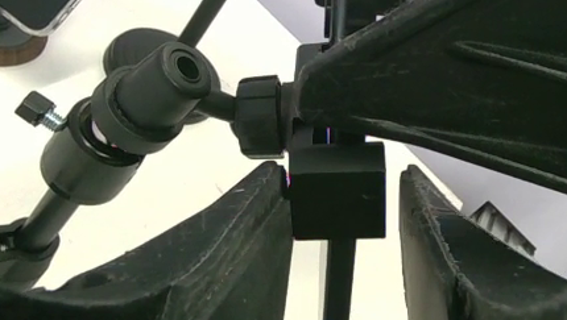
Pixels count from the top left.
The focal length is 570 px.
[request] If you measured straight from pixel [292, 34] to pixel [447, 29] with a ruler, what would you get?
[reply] 70.3 cm.
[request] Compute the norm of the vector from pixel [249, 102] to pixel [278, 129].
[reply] 1.2 cm.
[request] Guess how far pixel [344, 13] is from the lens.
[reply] 12.3 cm.
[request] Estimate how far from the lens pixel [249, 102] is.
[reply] 17.0 cm.
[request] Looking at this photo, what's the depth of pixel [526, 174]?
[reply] 11.5 cm.
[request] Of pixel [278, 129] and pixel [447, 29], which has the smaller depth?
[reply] Pixel [447, 29].
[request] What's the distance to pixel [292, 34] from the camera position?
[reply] 79.7 cm.
